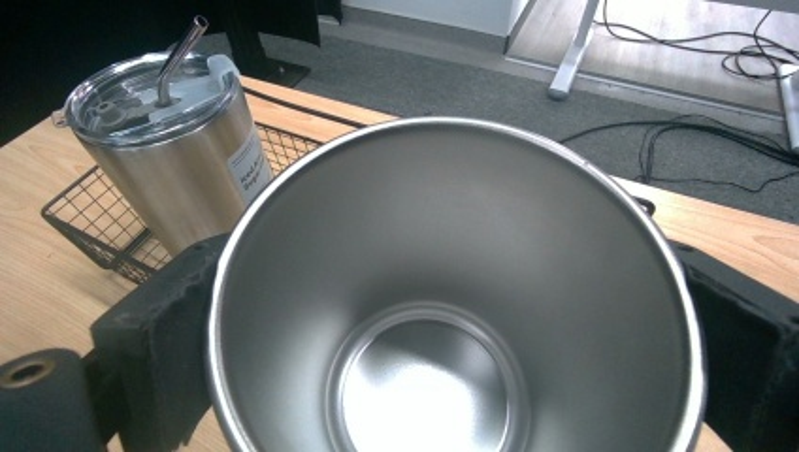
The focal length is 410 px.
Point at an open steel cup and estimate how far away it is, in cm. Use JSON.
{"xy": [456, 302], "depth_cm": 11.0}
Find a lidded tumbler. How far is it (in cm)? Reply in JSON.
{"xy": [170, 142], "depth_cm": 20.5}
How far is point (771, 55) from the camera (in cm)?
159.5
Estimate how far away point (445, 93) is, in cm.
151.6
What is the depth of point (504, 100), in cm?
148.1
